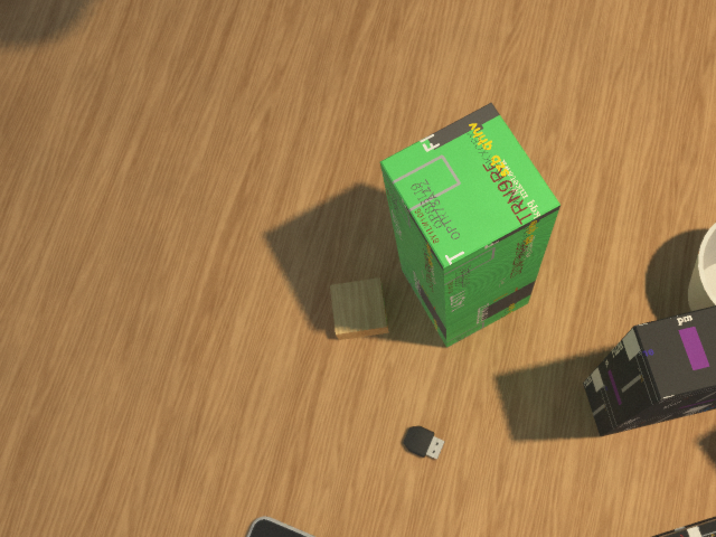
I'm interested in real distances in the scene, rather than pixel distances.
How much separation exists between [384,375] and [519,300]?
11.6cm

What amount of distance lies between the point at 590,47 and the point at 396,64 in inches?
6.36

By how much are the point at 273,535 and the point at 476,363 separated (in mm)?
193

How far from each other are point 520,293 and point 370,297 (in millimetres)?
112

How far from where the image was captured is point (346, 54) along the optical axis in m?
0.70

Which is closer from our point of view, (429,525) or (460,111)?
(429,525)

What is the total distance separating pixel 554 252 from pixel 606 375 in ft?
0.46

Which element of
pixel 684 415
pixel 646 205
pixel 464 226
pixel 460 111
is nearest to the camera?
pixel 464 226

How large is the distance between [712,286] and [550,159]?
15.6 cm

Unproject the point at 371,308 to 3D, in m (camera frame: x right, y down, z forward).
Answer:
(0.010, 0.030, 0.610)

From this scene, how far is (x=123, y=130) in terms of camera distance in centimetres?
70.4

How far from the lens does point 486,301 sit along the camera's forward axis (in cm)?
54.1

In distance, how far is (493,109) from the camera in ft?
1.47

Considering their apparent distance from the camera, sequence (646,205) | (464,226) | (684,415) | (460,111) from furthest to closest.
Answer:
(460,111), (646,205), (684,415), (464,226)

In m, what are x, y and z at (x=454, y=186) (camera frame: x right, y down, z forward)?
(0.052, -0.044, 0.437)

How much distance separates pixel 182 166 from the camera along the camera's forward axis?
687 mm

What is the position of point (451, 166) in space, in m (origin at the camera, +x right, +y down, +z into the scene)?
(0.051, -0.055, 0.441)

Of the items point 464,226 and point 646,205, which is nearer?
point 464,226

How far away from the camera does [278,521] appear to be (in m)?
0.58

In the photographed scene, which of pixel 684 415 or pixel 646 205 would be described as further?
pixel 646 205

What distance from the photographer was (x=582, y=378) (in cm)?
59.7

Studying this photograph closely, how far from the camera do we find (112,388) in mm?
635

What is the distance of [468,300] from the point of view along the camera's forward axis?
514 mm
